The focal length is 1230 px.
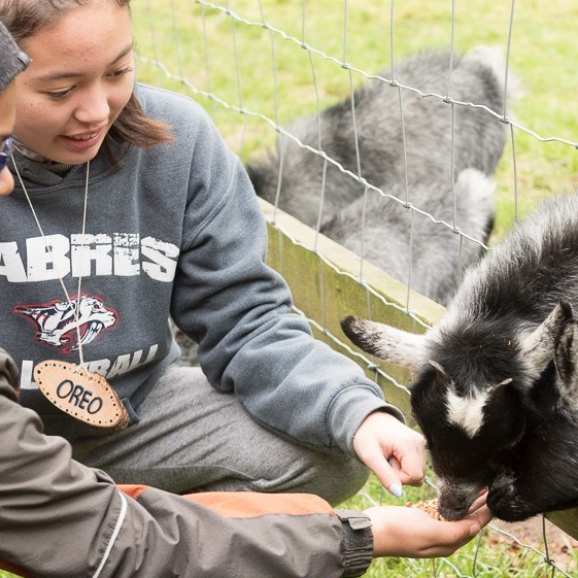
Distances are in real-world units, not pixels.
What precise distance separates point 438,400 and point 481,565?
3.01 ft

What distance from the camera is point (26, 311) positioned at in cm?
268

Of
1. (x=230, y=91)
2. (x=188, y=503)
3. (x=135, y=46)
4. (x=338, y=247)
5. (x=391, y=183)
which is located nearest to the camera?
(x=188, y=503)

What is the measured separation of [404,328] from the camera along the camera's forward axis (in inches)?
118

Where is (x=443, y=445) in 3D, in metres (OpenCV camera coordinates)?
(0.31, 0.32, 2.50)

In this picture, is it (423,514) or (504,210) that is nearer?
(423,514)

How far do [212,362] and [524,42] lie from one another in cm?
493

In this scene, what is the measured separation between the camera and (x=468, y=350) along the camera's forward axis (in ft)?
8.31

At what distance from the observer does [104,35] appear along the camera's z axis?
7.76 ft

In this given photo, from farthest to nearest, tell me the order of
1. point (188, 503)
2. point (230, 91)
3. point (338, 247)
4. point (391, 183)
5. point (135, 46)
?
1. point (230, 91)
2. point (391, 183)
3. point (338, 247)
4. point (135, 46)
5. point (188, 503)

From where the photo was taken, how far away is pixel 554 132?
586 centimetres

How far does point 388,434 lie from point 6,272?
898 mm

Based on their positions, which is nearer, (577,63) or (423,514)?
(423,514)

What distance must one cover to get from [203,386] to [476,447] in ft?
2.61

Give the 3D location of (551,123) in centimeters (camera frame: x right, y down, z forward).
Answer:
(126, -79, 599)

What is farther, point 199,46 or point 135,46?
point 199,46

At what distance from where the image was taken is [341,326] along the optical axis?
2.87 metres

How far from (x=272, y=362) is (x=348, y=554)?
2.15 ft

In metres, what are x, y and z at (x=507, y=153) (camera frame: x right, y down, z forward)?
(1.06, -0.66, 6.04)

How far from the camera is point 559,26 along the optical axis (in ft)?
24.9

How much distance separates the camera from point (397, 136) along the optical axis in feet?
17.5

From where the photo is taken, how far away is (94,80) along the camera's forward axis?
2396mm

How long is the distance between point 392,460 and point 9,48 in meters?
1.14
